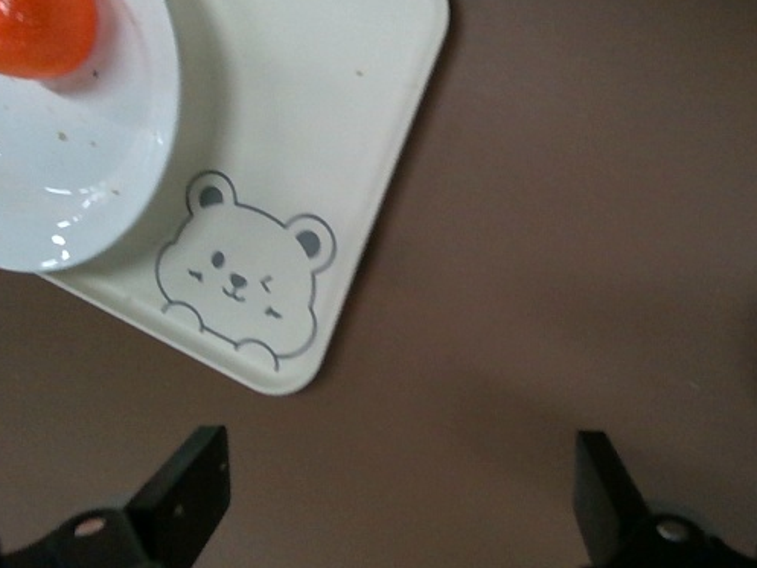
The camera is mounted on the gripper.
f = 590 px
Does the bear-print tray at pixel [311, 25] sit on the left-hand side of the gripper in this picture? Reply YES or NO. YES
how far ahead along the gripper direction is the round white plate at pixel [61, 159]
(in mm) 230 mm
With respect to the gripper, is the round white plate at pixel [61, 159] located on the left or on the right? left
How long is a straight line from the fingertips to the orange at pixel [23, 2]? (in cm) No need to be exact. 31 cm
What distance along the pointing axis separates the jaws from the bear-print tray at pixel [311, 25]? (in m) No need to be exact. 0.19 m
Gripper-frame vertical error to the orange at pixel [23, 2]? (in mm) 162 mm up
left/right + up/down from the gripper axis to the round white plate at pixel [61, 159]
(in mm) 237 mm to the left / 80 mm up
